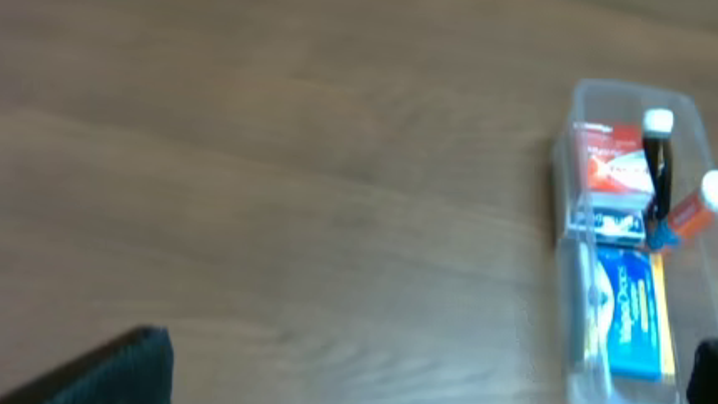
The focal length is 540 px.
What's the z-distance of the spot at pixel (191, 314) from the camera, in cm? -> Depth: 49.4 centimeters.
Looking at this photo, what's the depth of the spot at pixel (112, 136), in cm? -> That's 57.8 centimeters.
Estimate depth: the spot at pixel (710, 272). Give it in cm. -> Close to 52.6 centimeters.
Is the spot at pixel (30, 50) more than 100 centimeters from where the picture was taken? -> no
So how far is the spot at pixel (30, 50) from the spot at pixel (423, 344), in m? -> The distance is about 0.523 meters.
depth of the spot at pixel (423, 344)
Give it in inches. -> Close to 19.2 inches.
